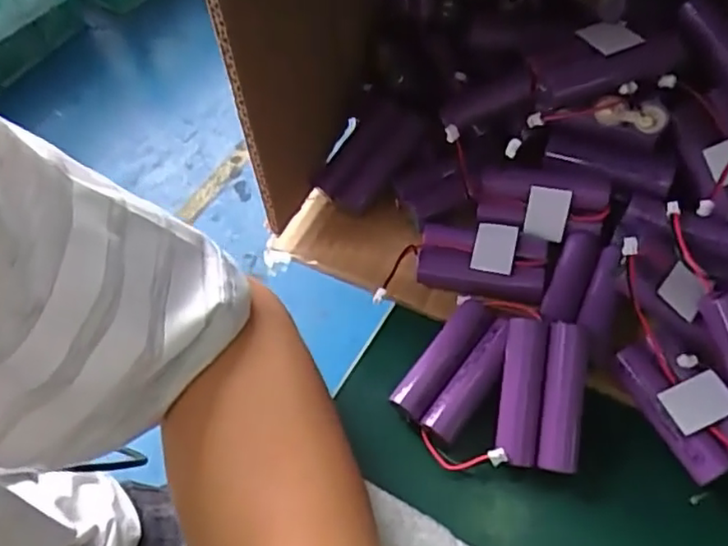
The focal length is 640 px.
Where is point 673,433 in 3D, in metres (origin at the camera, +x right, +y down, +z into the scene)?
(0.137, 0.071, 0.284)

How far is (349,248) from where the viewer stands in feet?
1.187

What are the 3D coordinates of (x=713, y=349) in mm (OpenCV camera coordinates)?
(160, 35, 292)

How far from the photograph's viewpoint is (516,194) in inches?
13.25

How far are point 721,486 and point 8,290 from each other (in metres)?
0.300

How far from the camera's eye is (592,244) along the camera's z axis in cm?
33.7

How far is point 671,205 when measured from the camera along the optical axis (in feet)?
1.046

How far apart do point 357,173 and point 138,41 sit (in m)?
1.386

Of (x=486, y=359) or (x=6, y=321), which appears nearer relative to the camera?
(x=6, y=321)

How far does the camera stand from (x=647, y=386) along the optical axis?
0.965 ft

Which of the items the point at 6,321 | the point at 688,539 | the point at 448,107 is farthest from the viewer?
the point at 448,107

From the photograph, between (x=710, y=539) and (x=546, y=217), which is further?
(x=546, y=217)

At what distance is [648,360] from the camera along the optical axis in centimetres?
30.0

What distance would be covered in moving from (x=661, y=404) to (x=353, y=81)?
0.845ft

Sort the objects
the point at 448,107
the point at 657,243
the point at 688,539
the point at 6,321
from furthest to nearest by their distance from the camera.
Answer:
the point at 448,107 → the point at 657,243 → the point at 688,539 → the point at 6,321

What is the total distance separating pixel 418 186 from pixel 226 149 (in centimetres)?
111.3

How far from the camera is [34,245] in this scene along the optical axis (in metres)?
0.205

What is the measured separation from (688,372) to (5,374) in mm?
279

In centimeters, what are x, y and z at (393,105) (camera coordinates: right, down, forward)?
(1.8, -9.8, 37.4)

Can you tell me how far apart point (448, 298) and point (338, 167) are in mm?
104

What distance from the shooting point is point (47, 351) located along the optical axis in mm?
217

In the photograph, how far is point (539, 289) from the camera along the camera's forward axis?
327 millimetres

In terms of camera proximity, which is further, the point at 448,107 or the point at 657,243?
the point at 448,107
